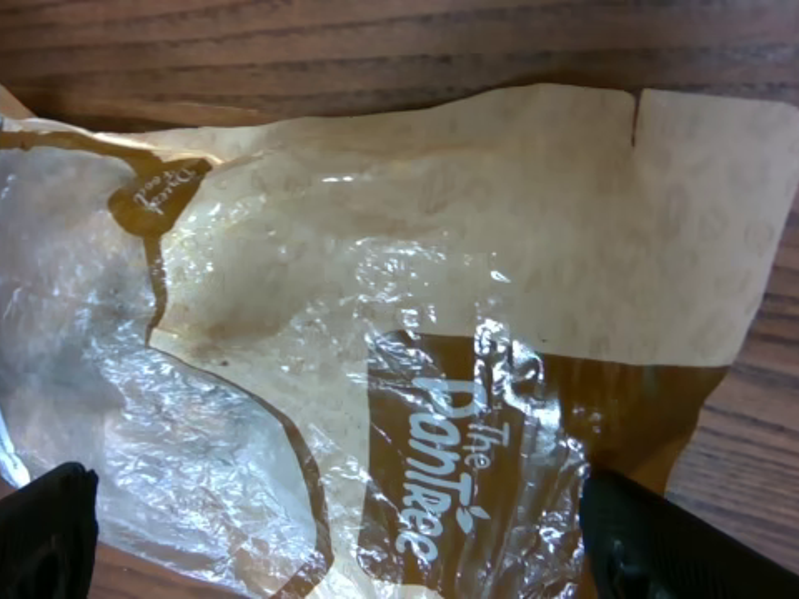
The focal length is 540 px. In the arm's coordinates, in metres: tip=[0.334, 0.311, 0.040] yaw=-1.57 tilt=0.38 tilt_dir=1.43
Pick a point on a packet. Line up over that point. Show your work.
Packet: at (337, 323)
Spot straight below the gripper: (388, 430)
Error right in the image ≈ -0.012 m
Error up in the image ≈ 0.022 m
Image right, in the arm's axes = (cos(yaw), sin(yaw)) = (cos(-1.57), sin(-1.57)) = (0.001, -1.000)
Image up, in the arm's axes = (-sin(yaw), cos(yaw)) = (1.000, 0.001)
Move = error right × image right + error up × image up = -0.012 × (0.001, -1.000) + 0.022 × (1.000, 0.001) = (0.022, 0.012) m
Goal = tip + move = (0.334, 0.311) + (0.022, 0.012) = (0.356, 0.323) m
Distance to move = √(0.022² + 0.012²) = 0.025 m
Lined up already (within 0.02 m)? 0.025 ≥ 0.02, so no
